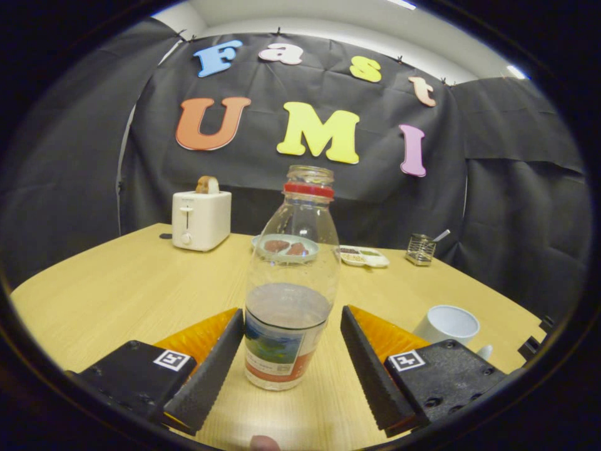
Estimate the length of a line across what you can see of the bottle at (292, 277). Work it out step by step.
Real size ≈ 5.6 cm
Opposite edges: (248, 272), (337, 284)
Apparent size = √((337 − 248)² + (284 − 272)²) = 90 px
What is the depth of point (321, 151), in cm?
80.7
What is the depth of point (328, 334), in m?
0.25
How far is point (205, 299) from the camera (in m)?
0.30
